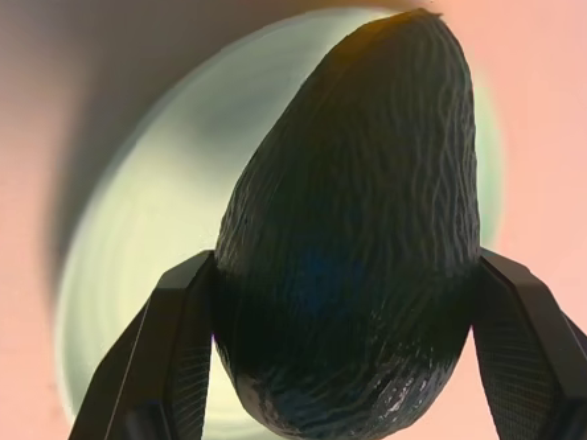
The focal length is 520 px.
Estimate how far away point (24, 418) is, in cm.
17.9
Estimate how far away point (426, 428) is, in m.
0.338
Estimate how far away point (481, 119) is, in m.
0.232
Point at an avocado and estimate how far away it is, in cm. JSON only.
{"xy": [348, 251], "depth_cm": 9.3}
